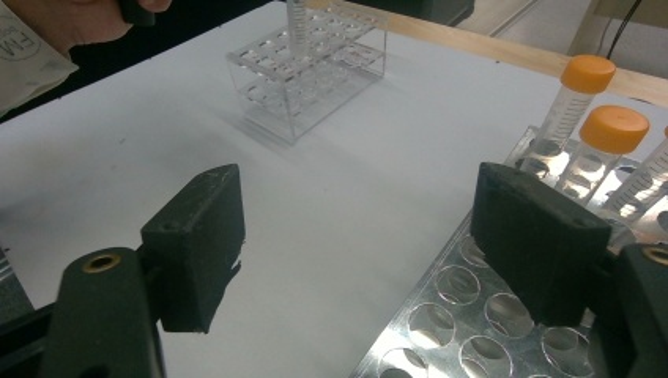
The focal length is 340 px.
Q1. In this image, which is closer: the spot at pixel (303, 317) or the spot at pixel (642, 188)?
A1. Closer: the spot at pixel (642, 188)

Q2. Along the optical axis, what's the offset from the metal rack at (465, 314) to the spot at pixel (230, 150)?
A2. Close to 19.7 centimeters.

Q3. Find the real distance, not the image one, between the spot at pixel (430, 137) and the spot at pixel (30, 161).
A3. Just about 40.8 centimeters.

